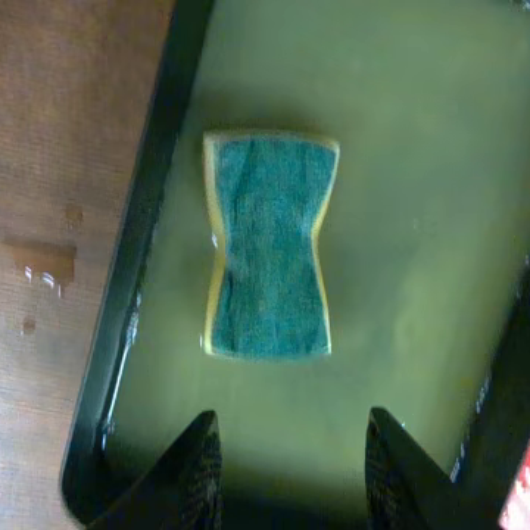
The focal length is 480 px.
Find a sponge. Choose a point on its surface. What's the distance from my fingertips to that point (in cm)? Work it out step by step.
Where the fingertips would meet: at (292, 435), depth ~ 9.5 cm
Sponge: at (268, 168), depth ~ 18.4 cm
Forward = object depth - fingertip depth = 18.4 - 9.5 = 8.9 cm
Right of the fingertips ~ -1.0 cm
Down from the fingertips ~ -7.1 cm
Straight-line distance = sqrt(forward**2 + right**2 + down**2) = sqrt(8.9**2 + (-1.0)**2 + (-7.1)**2) = 11.4 cm
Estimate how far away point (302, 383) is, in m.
0.230
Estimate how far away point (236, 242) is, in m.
0.190
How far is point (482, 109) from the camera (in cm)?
21.7
